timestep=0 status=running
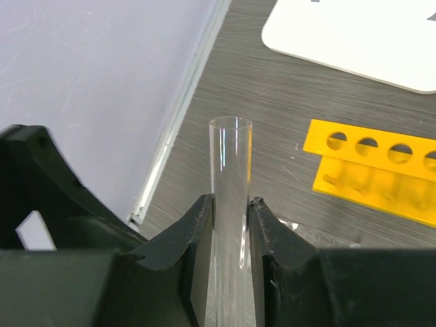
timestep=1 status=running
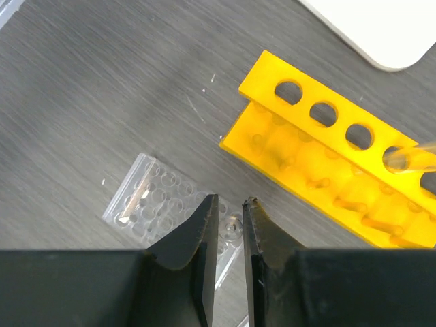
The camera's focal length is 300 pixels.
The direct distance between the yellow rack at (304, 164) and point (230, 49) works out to 152 mm.
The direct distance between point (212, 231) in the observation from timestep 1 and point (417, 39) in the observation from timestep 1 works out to 319 mm.
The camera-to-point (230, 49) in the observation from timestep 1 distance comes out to 329 mm.
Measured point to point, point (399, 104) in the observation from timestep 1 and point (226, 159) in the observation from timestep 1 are 193 mm apart.
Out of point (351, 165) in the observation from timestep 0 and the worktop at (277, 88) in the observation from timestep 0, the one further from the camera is the worktop at (277, 88) in the observation from timestep 0.
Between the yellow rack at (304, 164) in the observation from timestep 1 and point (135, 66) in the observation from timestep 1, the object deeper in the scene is point (135, 66) in the observation from timestep 1.
